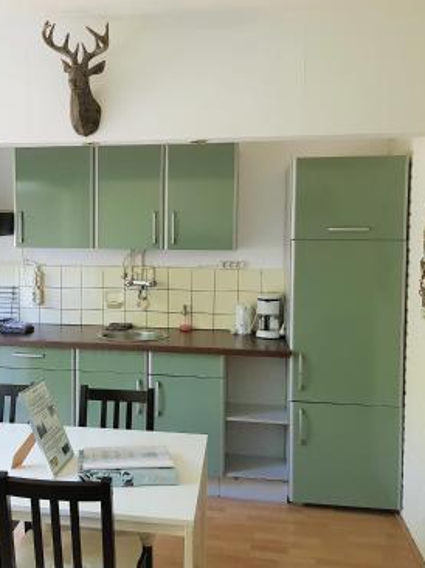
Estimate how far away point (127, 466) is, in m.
2.111
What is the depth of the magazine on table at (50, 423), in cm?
212.3
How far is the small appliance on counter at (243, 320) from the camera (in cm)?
397.5
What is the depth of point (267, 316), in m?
3.842
